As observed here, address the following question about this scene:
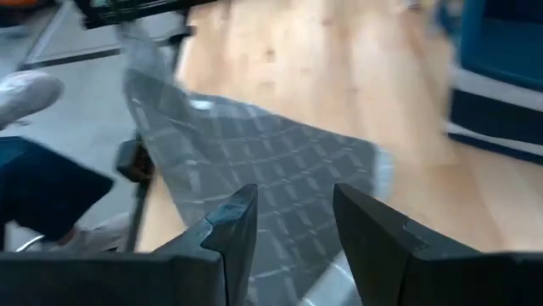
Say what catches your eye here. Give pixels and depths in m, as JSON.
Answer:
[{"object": "shoe", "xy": [25, 85], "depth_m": 0.548}, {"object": "towel", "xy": [264, 161], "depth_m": 0.364}]

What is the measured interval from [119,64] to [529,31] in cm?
201.1

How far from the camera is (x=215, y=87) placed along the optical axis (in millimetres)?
474

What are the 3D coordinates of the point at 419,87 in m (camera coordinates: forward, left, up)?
(0.388, -0.212, 0.092)

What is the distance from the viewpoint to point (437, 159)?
1.083ft

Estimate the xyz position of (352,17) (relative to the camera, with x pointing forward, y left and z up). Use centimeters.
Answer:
(49.3, -14.8, 24.3)

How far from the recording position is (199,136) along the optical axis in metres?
0.380

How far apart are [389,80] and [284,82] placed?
0.159m

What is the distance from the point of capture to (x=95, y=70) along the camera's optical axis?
5.936 ft

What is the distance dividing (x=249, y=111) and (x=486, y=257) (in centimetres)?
37.7

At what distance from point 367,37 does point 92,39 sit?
226.5 centimetres

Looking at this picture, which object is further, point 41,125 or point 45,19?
point 45,19

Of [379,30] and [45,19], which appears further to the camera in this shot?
[45,19]

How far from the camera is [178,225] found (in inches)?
13.92

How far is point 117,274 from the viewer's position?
0.033 meters

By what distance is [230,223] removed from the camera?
71 millimetres

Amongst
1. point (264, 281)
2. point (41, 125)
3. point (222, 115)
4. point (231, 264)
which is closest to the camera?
point (231, 264)

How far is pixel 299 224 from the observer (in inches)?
12.43
